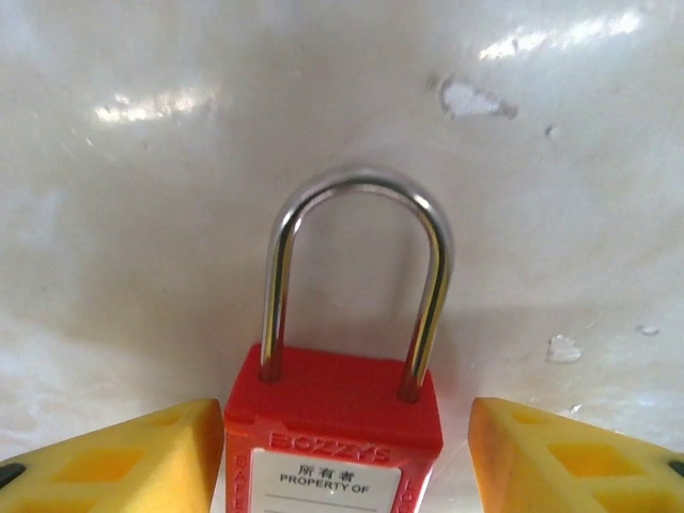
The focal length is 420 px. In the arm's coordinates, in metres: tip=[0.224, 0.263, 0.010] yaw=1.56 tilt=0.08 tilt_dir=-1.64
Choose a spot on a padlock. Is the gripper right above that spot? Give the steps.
Padlock: pixel (336, 433)
Where the gripper would land: (345, 419)
Offset right in the picture ≈ -0.001 m
Offset up in the picture ≈ 0.011 m (measured parallel to the ground, though from here the point appears below the landing spot)
Picture right, in the arm's axes = (cos(yaw), sin(yaw)) = (cos(1.56), sin(1.56)) = (0.011, 1.000)
Picture up, in the arm's axes = (-sin(yaw), cos(yaw)) = (-1.000, 0.011)
Move = offset right × picture right + offset up × picture up = -0.001 × (0.011, 1.000) + 0.011 × (-1.000, 0.011) = (-0.011, -0.001) m
Target = tip + move = (0.224, 0.263) + (-0.011, -0.001) = (0.213, 0.262) m
Distance to move = √((-0.011)² + (-0.001)²) = 0.011 m
Lined up (within 0.02 m)? 0.011 < 0.02, so yes
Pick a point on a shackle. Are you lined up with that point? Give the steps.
Shackle: pixel (353, 179)
Where the gripper would land: (345, 419)
Offset right in the picture ≈ 0.001 m
Offset up in the picture ≈ 0.054 m
Picture right, in the arm's axes = (cos(yaw), sin(yaw)) = (cos(1.56), sin(1.56)) = (0.011, 1.000)
Picture up, in the arm's axes = (-sin(yaw), cos(yaw)) = (-1.000, 0.011)
Move = offset right × picture right + offset up × picture up = 0.001 × (0.011, 1.000) + 0.054 × (-1.000, 0.011) = (-0.054, 0.002) m
Target = tip + move = (0.224, 0.263) + (-0.054, 0.002) = (0.170, 0.265) m
Distance to move = √((-0.054)² + 0.002²) = 0.054 m
Lined up (within 0.02 m)? 0.054 ≥ 0.02, so no
